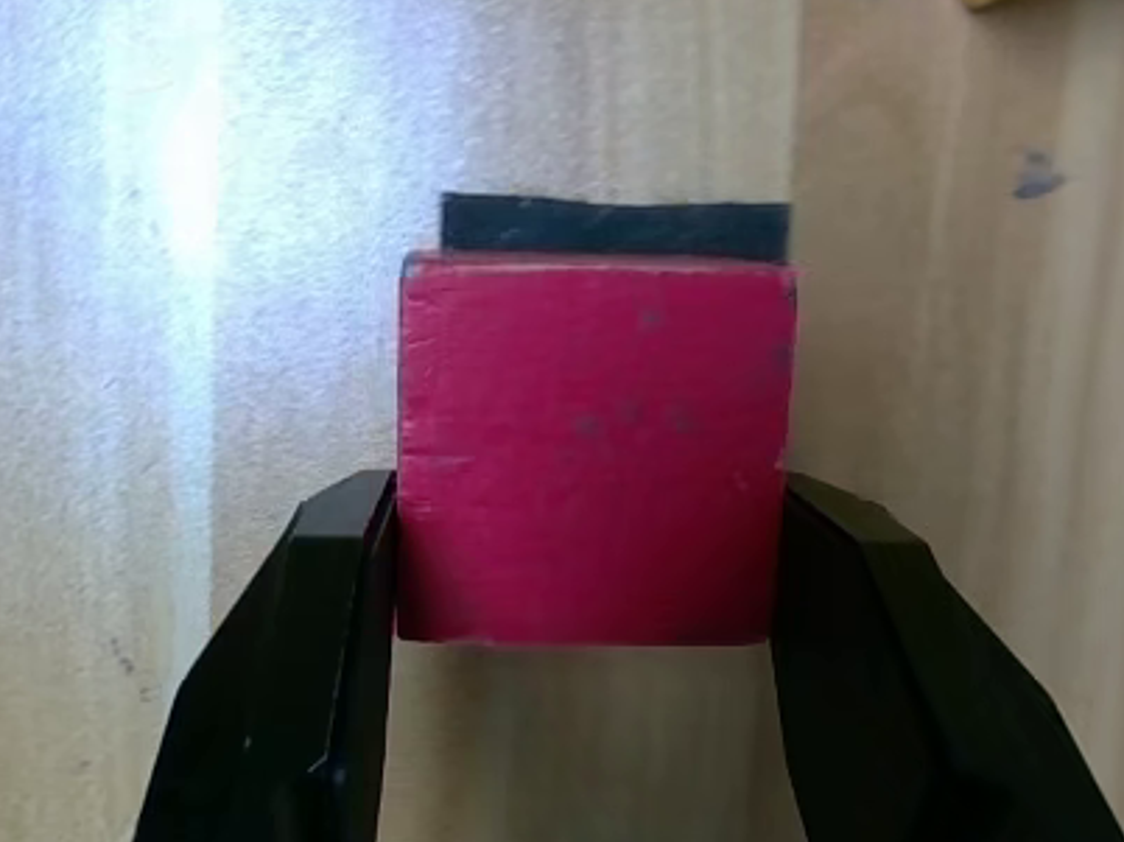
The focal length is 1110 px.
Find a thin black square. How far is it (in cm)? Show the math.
Pixel: (616, 222)
Edge pixels: (439, 223), (789, 233)
Span in pixels = √((789 - 439)² + (233 - 223)²) = 350 px
Real span ≈ 4.8 cm
Distance from the camera = focal length · real span / span in pixels = 1110 · 4.8 / 350 = 15.2 cm
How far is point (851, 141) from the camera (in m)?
0.151
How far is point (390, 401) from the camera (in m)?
0.155
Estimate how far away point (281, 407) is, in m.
0.155
